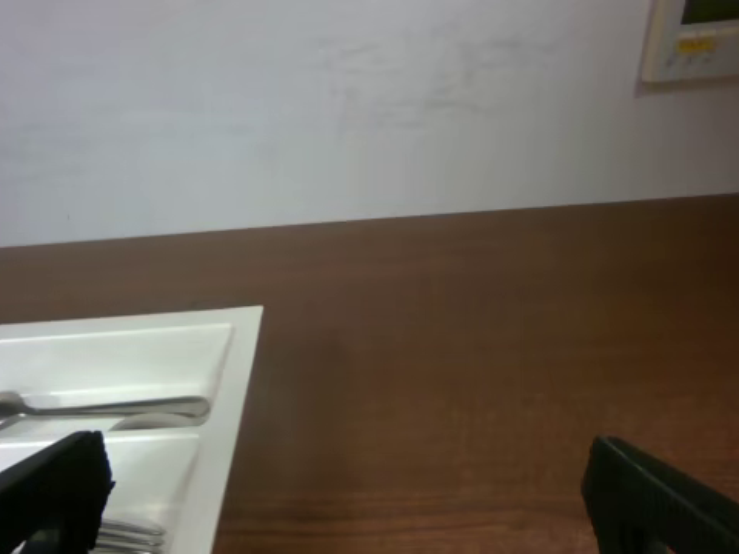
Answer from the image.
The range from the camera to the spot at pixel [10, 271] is fifty-five centimetres.
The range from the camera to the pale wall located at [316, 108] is fifty-six centimetres.
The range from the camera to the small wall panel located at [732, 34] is fifty-five centimetres.
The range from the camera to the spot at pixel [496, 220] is sixty centimetres.
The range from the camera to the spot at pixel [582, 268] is forty-nine centimetres.
